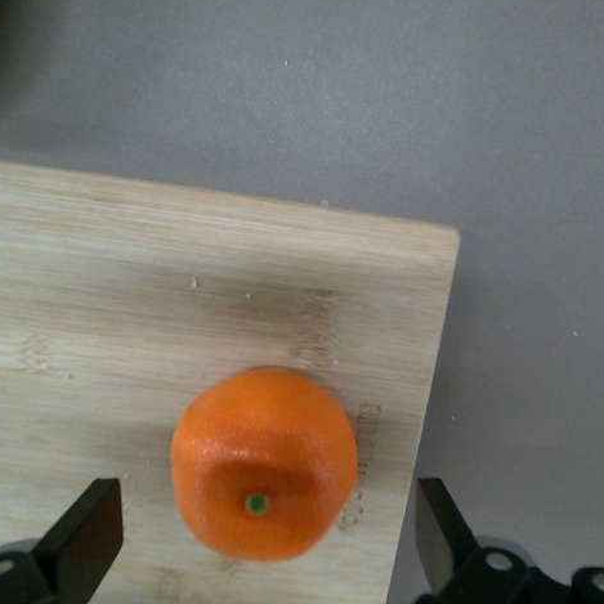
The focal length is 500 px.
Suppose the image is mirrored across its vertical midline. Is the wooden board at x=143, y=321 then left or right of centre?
right

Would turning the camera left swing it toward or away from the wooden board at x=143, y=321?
toward

